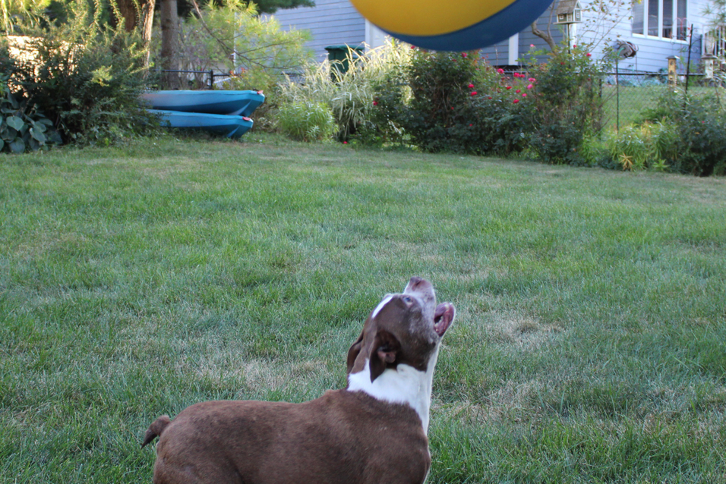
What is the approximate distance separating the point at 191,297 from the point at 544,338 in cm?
164

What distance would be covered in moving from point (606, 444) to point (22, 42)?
29.0 feet

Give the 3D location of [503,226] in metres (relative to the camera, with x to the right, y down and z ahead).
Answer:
(0.96, -0.11, 5.63)

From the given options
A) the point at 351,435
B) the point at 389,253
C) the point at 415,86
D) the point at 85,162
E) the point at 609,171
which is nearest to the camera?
the point at 351,435

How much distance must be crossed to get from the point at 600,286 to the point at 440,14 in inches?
95.5

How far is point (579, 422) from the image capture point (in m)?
2.72

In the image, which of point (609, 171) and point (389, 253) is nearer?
point (389, 253)

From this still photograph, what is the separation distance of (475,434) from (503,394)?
395 millimetres

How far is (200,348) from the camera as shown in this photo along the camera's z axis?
10.7 feet

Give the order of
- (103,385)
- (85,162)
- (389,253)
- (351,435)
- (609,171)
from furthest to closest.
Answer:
(609,171) → (85,162) → (389,253) → (103,385) → (351,435)

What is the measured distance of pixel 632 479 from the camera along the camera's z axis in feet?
7.86

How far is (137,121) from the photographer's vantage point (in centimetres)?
991

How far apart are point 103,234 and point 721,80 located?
964 centimetres

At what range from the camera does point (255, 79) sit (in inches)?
540

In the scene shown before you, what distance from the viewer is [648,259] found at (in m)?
4.89

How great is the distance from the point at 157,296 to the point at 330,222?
6.33ft

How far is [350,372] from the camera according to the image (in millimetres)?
2069

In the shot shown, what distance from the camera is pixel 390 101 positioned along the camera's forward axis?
1202cm

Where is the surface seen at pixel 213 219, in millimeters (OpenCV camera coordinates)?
(-1041, -156, 5561)

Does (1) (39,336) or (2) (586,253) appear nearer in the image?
(1) (39,336)

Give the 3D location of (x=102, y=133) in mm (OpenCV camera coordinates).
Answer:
(-3018, -1250, 9097)

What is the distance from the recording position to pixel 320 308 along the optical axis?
3706 mm

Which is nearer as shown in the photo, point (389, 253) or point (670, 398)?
point (670, 398)
